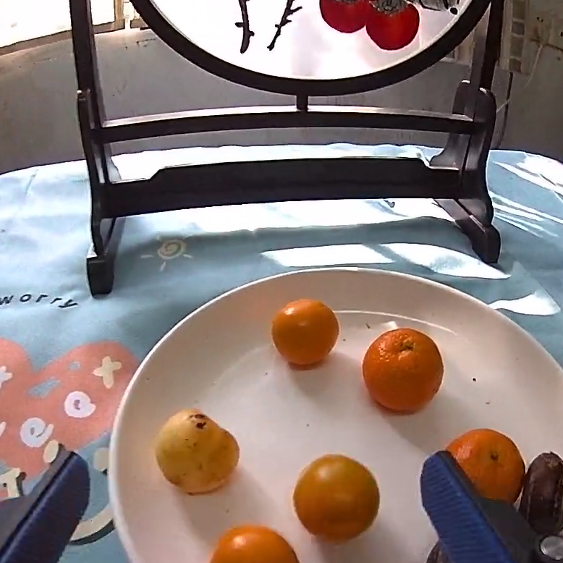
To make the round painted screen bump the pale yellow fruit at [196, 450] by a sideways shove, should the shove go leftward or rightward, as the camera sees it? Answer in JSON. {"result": "leftward"}
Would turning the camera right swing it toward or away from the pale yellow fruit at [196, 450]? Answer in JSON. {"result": "away from"}
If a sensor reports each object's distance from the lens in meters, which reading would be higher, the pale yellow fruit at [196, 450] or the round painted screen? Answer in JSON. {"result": "the round painted screen"}
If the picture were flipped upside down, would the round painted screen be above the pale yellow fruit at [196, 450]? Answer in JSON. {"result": "no"}
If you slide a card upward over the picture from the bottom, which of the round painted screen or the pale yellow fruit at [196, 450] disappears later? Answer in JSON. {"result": "the round painted screen"}
